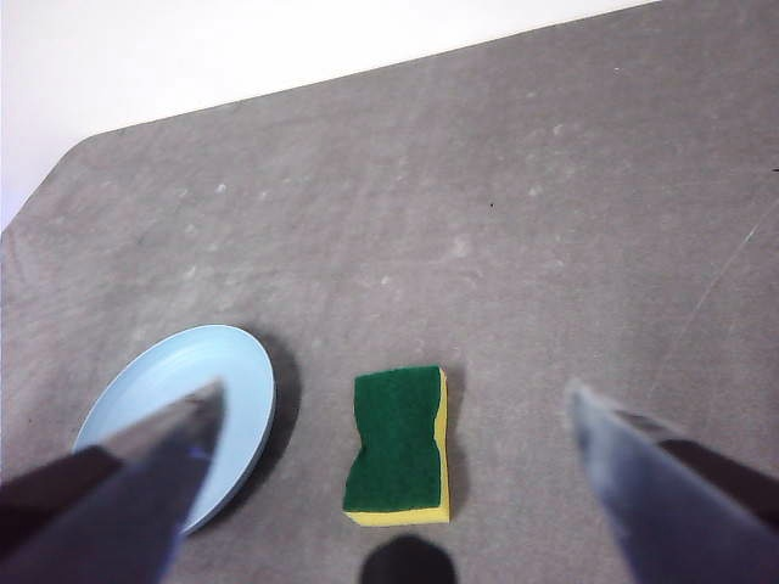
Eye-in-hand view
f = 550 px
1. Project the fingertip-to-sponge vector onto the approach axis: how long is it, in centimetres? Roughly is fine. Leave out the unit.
17
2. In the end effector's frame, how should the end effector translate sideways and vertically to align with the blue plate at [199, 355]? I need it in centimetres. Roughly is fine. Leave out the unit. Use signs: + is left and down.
+19, +18
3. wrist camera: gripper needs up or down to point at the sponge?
down
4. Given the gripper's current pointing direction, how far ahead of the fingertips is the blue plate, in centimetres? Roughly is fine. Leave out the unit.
35
